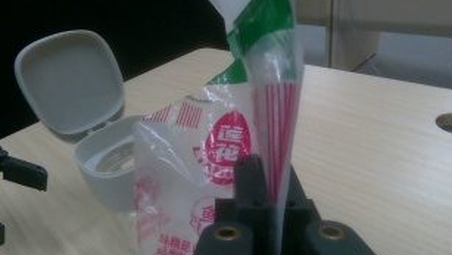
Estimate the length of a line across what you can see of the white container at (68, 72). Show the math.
True size ≈ 13.8 cm
Opposite edges: (49, 36), (133, 205)
Size in pixels = sqrt((133 - 49)^2 + (205 - 36)^2) = 189 px
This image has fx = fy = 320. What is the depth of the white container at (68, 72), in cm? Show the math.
Distance = focal length * true size / size in pixels = 320 * 13.8 / 189 = 23.4 cm
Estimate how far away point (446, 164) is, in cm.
32.0
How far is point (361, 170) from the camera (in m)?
0.333
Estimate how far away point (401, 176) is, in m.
0.317
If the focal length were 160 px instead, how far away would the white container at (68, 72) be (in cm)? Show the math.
Distance = focal length * true size / size in pixels = 160 * 13.8 / 189 = 11.7 cm
